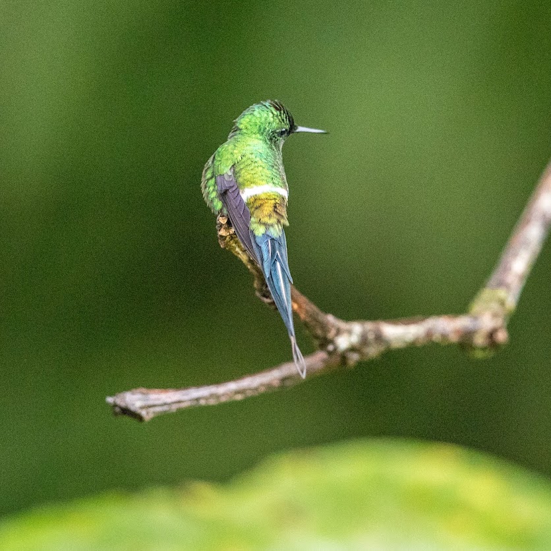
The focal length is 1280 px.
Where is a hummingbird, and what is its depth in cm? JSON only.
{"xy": [258, 197], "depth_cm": 37.7}
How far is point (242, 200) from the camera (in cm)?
37.5
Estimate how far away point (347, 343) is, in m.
0.405
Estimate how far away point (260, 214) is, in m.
0.371
